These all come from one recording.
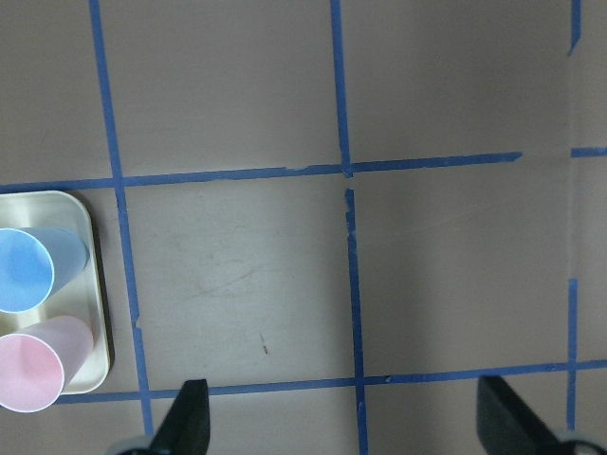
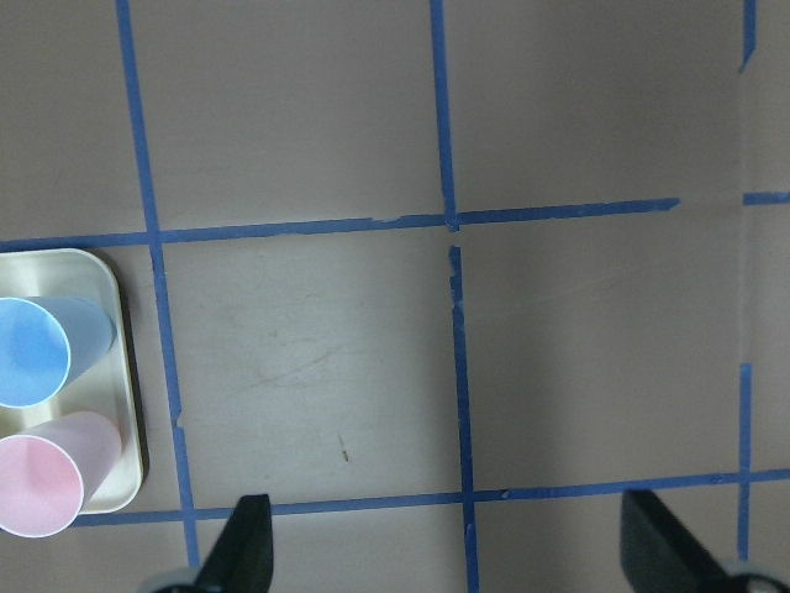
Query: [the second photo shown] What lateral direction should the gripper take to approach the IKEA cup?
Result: Left.
